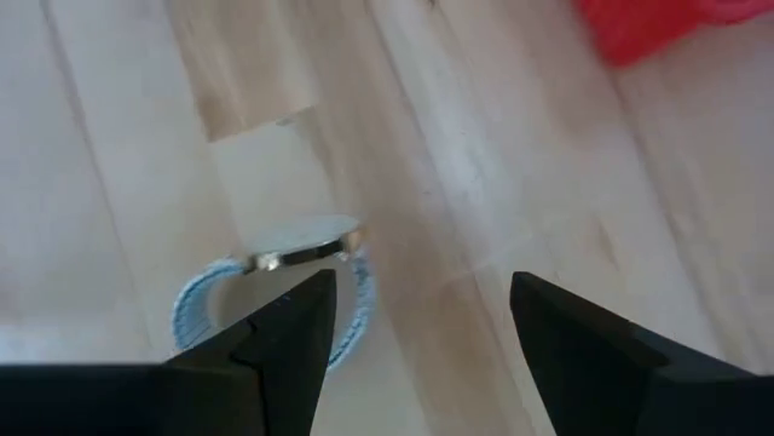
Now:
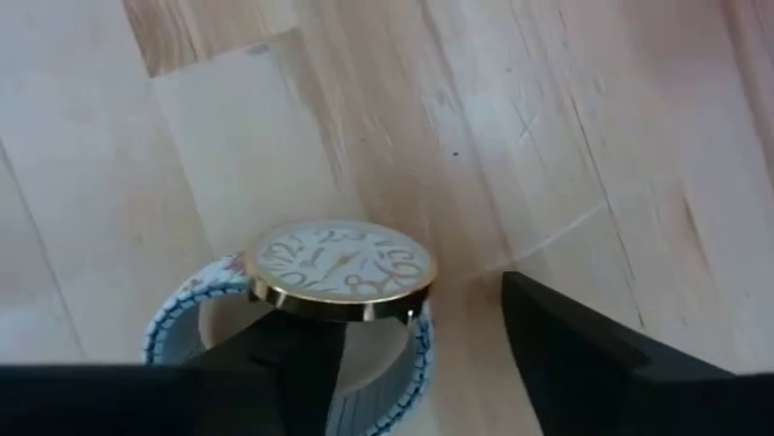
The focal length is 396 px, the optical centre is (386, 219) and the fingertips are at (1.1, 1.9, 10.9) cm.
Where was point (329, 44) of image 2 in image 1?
[335, 117]
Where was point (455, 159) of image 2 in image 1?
[426, 196]
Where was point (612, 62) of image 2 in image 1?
[538, 129]
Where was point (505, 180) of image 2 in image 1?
[464, 210]
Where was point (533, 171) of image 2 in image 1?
[485, 204]
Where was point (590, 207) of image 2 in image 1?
[529, 232]
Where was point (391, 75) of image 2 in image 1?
[379, 137]
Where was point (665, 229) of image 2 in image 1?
[586, 248]
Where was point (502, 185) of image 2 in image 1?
[462, 215]
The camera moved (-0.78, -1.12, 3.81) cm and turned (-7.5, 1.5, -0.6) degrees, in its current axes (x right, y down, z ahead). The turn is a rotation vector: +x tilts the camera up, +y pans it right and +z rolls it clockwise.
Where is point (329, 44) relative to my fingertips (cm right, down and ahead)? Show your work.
Match in image 1: (335, 117)
Lens distortion: small, but the shift is too small to rely on once the turn is undone
Depth by eye ≈ 10.8 cm
Right of the camera = (x - centre x) × depth / focal length = (329 - 386) × 10.8 / 396 = -1.6 cm
Down from the camera = (y - centre y) × depth / focal length = (44 - 219) × 10.8 / 396 = -4.8 cm
Offset = (right, down, depth) - fingertips = (-1.6, -4.8, 10.8) - (1.1, 1.9, 10.9) = (-2.7, -6.7, -0.1) cm
Between the fingers? no
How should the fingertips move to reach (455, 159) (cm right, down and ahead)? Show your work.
Match in image 1: (426, 196)
Lens distortion: small
With the camera's turn undone = (426, 196) rotated by (7.5, -1.5, 0.6) degrees = (417, 144)
Parallax in x = 417 - 455 = -38 px
Pixels from centre = 417 - 386 = 31 px
Depth = (focal length × move right - pixels from centre × move ahead) / parallax = (396 × (-0.78) - 31 × 3.81) / (-38) = (-308.88 - 118.11) / (-38) = -426.99 / (-38) = 11.2 cm
Right of the camera = (x - centre x) × depth / focal length = (455 - 386) × 11.2 / 396 = 2.0 cm
Down from the camera = (y - centre y) × depth / focal length = (159 - 219) × 11.2 / 396 = -1.7 cm
Offset = (right, down, depth) - fingertips = (2.0, -1.7, 11.2) - (1.1, 1.9, 10.9) = (0.9, -3.6, 0.3) cm
Between the fingers? no
